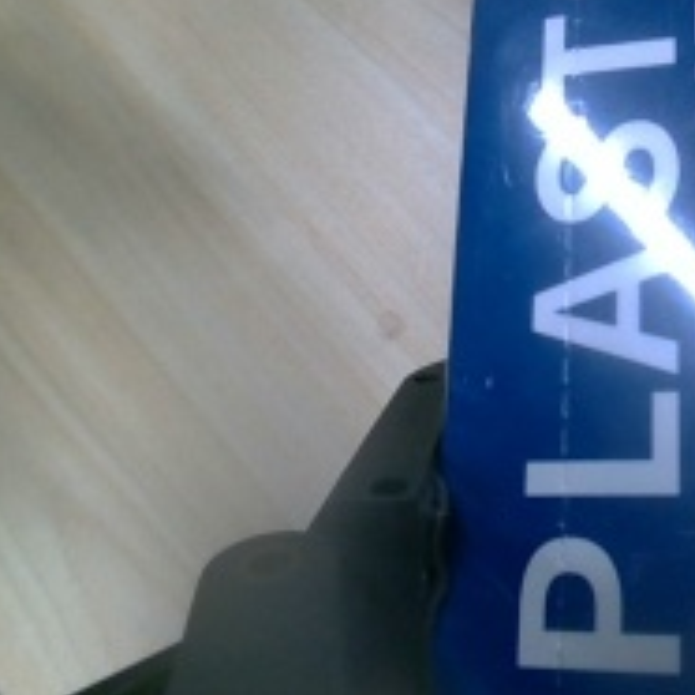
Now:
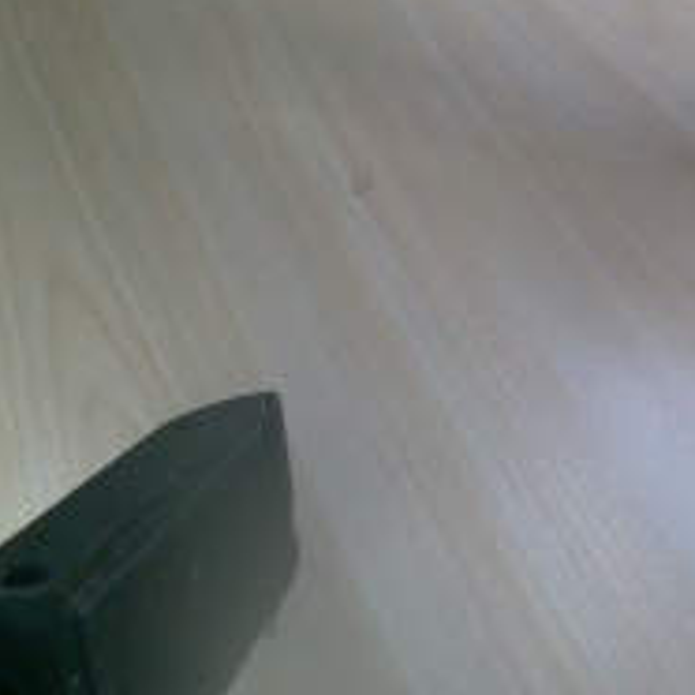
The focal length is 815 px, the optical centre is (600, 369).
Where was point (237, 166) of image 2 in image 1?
[230, 328]
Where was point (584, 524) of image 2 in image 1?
out of view
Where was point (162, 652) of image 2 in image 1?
on the gripper
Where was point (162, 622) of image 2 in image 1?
on the gripper
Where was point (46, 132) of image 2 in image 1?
out of view
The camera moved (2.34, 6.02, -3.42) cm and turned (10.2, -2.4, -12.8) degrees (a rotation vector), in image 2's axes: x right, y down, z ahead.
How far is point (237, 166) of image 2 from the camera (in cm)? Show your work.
In image 1: (230, 328)
Lens distortion: small
Corrected for the turn = (230, 328) rotated by (-10.2, 2.4, 12.8) degrees = (273, 396)
Parallax in y = 396 - 166 = 230 px
Pixels from centre = 396 - 369 = 27 px
Depth = (focal length * move down - pixels from centre * move ahead) / parallax = (815 * 6.02 - 27 * (-3.42)) / 230 = (4906.3 - (-92.34)) / 230 = 4998.64 / 230 = 21.7 cm
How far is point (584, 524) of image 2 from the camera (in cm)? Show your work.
In image 1: out of view, so can't triangulate
Depth by eye ≈ 16.5 cm
